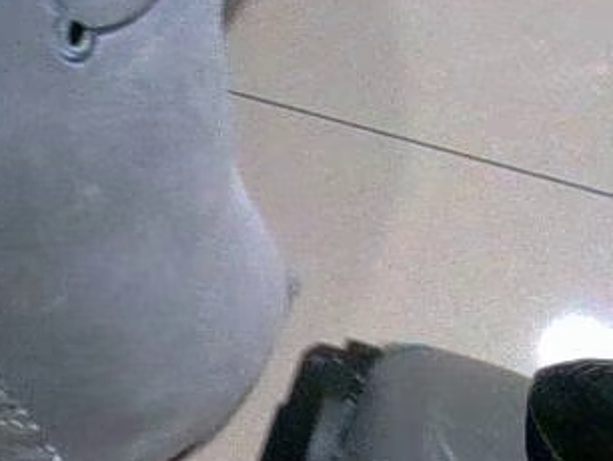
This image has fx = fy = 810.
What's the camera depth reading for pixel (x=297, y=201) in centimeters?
approximately 62.5 centimeters
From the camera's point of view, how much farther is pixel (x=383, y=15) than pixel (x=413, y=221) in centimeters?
approximately 11.4 centimeters
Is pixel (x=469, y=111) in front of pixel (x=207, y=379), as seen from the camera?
no
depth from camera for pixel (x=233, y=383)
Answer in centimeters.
approximately 46.6 centimeters
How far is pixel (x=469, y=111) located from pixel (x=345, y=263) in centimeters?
approximately 18.6 centimeters
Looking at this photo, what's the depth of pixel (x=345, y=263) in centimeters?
approximately 60.1 centimeters
